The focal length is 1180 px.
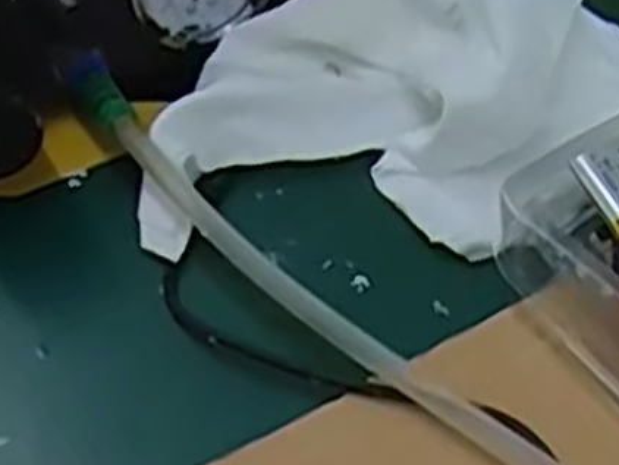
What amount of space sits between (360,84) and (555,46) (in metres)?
0.065

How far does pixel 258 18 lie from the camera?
37.5cm

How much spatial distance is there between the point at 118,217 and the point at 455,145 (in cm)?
9.6

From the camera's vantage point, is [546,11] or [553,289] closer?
[553,289]

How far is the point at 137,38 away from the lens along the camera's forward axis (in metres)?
0.366

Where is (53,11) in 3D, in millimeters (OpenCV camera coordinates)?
(-71, -62, 336)

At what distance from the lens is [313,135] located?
0.354m

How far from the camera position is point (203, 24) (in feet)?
1.244

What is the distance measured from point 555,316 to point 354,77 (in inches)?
4.61

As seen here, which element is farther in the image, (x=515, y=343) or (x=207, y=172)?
(x=207, y=172)

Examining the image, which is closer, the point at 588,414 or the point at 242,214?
the point at 588,414

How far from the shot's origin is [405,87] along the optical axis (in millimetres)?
373

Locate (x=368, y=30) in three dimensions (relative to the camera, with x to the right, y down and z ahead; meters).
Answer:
(0.019, -0.064, 0.371)

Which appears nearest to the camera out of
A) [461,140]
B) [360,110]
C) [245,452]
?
[245,452]

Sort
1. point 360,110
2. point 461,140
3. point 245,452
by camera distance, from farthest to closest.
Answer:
1. point 360,110
2. point 461,140
3. point 245,452

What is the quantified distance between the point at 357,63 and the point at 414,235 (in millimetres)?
77

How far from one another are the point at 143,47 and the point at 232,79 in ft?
0.117

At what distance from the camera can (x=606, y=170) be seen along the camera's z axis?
263 mm

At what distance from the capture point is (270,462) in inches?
10.58

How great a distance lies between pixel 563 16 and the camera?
0.338 meters

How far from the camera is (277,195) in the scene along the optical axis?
338mm

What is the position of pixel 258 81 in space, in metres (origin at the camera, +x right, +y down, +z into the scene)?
(-0.015, -0.045, 0.354)

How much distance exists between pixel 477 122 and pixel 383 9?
6.7cm
